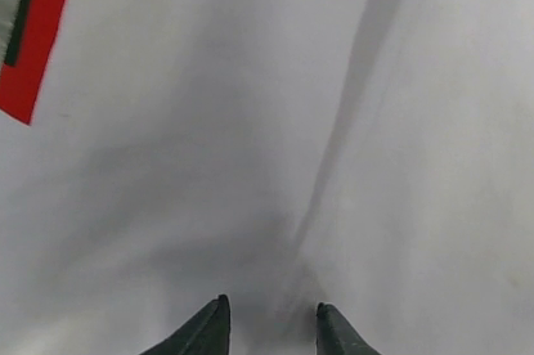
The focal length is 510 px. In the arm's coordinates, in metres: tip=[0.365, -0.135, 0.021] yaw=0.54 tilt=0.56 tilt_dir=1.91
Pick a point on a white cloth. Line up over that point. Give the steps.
White cloth: pixel (441, 140)
Going straight down, the gripper lands at: (270, 302)
Gap right in the image ≈ 0.050 m
Gap up in the image ≈ 0.050 m
Image right, in the arm's axes = (cos(yaw), sin(yaw)) = (cos(0.54), sin(0.54)) = (0.858, 0.514)
Image up, in the arm's axes = (-sin(yaw), cos(yaw)) = (-0.514, 0.858)
Move = gap right · image right + gap up · image up = 0.050 · (0.858, 0.514) + 0.050 · (-0.514, 0.858) = (0.017, 0.069) m
Goal = tip + move = (0.365, -0.135) + (0.017, 0.069) = (0.382, -0.066) m
Length of the move = √(0.017² + 0.069²) = 0.071 m
Lined up before the move (within 0.02 m)? 0.071 ≥ 0.02, so no
